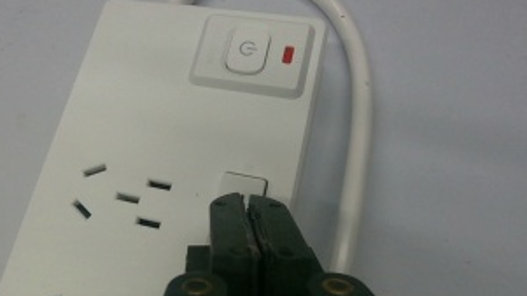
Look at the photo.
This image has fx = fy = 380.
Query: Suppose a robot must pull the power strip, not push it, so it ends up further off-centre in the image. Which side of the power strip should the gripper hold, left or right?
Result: Left.
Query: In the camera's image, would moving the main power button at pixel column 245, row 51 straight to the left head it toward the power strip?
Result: Yes.
